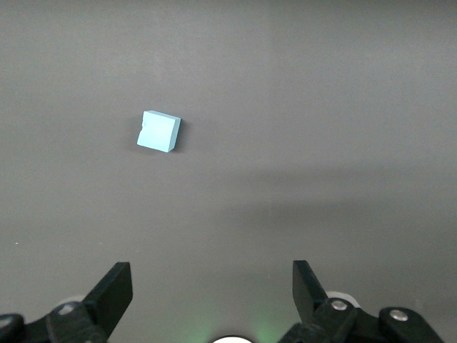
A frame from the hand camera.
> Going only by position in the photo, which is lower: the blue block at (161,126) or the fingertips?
The fingertips are lower in the photo.
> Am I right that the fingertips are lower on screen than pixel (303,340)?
No.
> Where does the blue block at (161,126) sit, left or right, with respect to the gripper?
My answer: left.
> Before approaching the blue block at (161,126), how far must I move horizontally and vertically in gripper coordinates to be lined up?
You'd move 0.116 m to the left and 0.118 m up.
